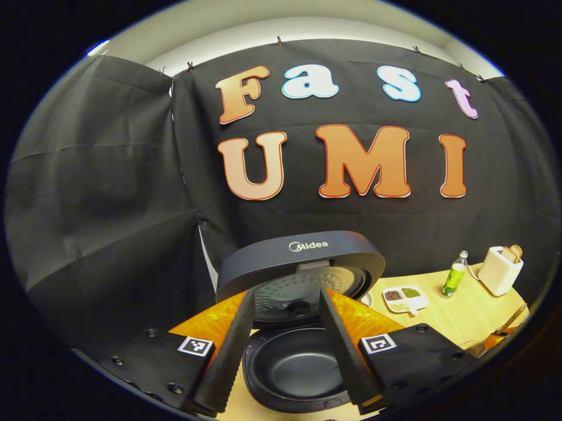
Input: Is it pixel x=343, y=178 or pixel x=163, y=143 that's closer to the camera? Answer in a sentence.
Output: Comparing pixel x=343, y=178 with pixel x=163, y=143, the nearer to the camera is pixel x=343, y=178.
Input: whats closer to the camera pixel x=279, y=71 or pixel x=283, y=311
Answer in a sentence.
Output: Between pixel x=283, y=311 and pixel x=279, y=71, the nearer to the camera turns out to be pixel x=283, y=311.
Input: Estimate depth: pixel x=270, y=98. Answer in a sentence.
Output: From where the picture was taken, pixel x=270, y=98 is about 678 mm away.
Input: Could you work out the distance between pixel x=163, y=143 and pixel x=270, y=98? Answer in a sentence.
Output: As the crow flies, pixel x=163, y=143 to pixel x=270, y=98 is 582 mm.
Input: Tell me the distance from the viewpoint to pixel x=193, y=293. Answer in a sentence.
Output: The z-distance from the camera to pixel x=193, y=293 is 867 mm.
Input: What's the range from the camera to pixel x=260, y=123? Answer in a sentence.
Output: Seen from the camera, pixel x=260, y=123 lies at a depth of 718 mm.
